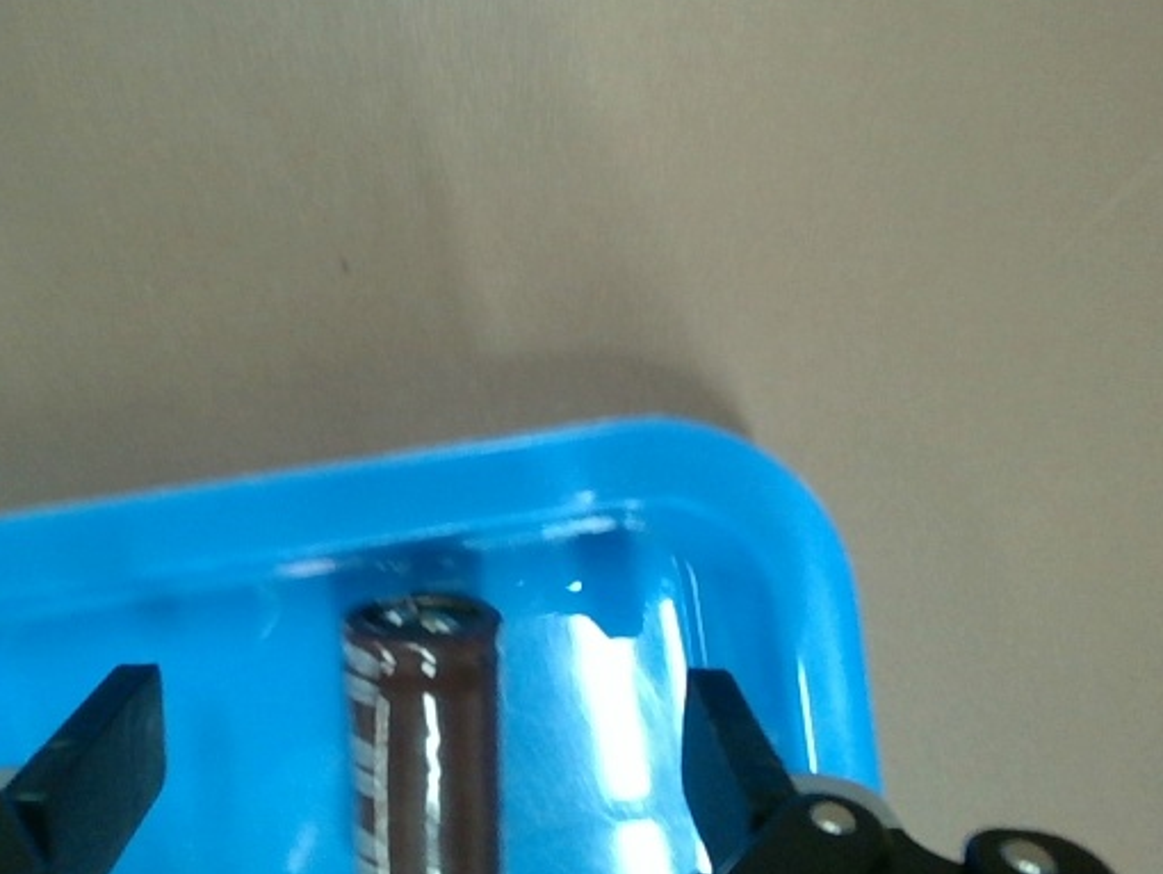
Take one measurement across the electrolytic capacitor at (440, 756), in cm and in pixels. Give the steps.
Actual size: about 2.6 cm
Endpoints: (355, 757), (499, 756)
Size in pixels = sqrt((499 - 355)^2 + (757 - 756)^2) = 144 px
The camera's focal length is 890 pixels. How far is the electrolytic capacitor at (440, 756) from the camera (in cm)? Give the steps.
Depth = focal length * actual size / size in pixels = 890 * 2.6 / 144 = 16.1 cm
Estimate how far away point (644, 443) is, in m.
0.146
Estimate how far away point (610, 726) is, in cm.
18.1
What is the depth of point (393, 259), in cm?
17.6
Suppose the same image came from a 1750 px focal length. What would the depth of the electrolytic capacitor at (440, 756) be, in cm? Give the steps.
Depth = focal length * actual size / size in pixels = 1750 * 2.6 / 144 = 31.6 cm
